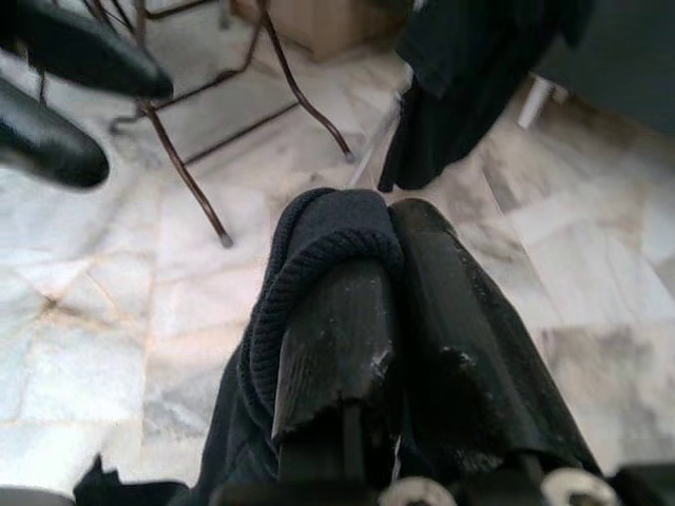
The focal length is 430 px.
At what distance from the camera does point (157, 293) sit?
3.459ft

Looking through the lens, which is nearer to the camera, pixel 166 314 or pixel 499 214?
pixel 166 314

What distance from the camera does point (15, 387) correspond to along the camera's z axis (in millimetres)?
907

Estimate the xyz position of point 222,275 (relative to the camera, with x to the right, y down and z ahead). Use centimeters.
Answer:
(-29.4, 6.6, 108.8)

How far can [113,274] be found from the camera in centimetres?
109.7

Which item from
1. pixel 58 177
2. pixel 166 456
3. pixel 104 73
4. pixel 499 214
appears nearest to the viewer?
pixel 58 177

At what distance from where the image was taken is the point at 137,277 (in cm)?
108.8

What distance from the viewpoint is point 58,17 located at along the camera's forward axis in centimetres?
19.9

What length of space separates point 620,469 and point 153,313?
3.520 ft

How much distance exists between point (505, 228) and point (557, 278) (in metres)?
0.197

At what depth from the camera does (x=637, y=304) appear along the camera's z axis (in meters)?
1.023

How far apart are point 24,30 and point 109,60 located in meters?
0.039

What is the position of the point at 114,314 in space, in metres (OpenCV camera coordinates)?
(-0.532, 0.155, 1.017)

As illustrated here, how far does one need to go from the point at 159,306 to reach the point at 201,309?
0.106 m

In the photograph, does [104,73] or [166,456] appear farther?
[166,456]

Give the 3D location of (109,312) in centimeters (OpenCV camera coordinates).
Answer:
(-54.6, 15.0, 102.0)

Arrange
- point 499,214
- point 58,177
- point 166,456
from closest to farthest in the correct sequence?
point 58,177
point 166,456
point 499,214

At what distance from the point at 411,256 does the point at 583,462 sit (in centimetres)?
4.1

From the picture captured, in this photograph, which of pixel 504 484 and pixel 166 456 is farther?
pixel 166 456

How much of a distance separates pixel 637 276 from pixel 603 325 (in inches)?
7.82

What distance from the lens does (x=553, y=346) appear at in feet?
3.134

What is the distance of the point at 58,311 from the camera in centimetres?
102.4

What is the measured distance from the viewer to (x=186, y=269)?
110.3 centimetres
